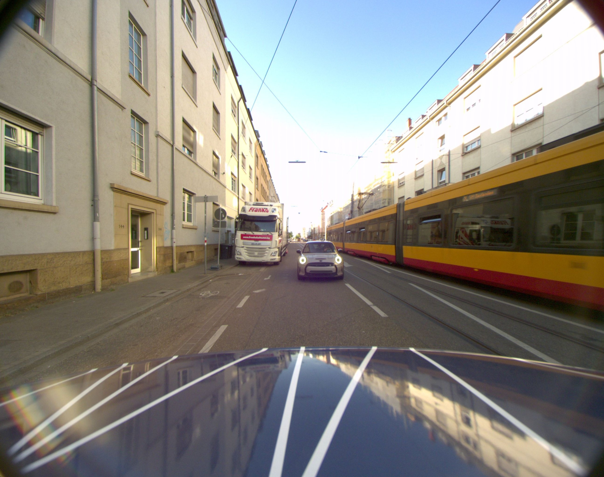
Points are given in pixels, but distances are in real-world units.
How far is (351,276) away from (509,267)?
5147mm

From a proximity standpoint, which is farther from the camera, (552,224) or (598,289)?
(552,224)

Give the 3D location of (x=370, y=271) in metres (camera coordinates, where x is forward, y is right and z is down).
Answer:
(10.35, 3.30, 1.50)

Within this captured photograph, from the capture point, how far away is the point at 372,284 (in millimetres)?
7385

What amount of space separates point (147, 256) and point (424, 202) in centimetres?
1065

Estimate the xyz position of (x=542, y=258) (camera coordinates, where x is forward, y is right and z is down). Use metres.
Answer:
(4.22, 4.76, 0.36)

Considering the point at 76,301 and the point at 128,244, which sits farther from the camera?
the point at 128,244

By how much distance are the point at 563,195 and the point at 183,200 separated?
41.6 feet

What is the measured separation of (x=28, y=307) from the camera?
4.18 meters

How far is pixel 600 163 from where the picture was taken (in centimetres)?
350

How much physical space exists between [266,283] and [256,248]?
12.7 ft

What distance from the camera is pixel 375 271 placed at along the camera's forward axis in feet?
33.7

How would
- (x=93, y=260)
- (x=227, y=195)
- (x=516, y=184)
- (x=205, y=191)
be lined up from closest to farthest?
(x=516, y=184)
(x=93, y=260)
(x=205, y=191)
(x=227, y=195)

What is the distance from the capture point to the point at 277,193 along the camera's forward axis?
208 feet

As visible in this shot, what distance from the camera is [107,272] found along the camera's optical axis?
19.5 feet

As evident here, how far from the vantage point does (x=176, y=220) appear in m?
9.53

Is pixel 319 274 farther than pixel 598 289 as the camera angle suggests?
Yes

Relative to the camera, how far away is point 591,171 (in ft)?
11.8

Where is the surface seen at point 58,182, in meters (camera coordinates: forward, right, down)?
(4.74, -5.48, -1.29)

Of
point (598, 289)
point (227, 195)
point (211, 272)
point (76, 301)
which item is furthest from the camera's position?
point (227, 195)

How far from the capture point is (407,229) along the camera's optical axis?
365 inches

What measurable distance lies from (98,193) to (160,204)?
2450mm

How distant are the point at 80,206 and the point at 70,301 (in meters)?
2.29
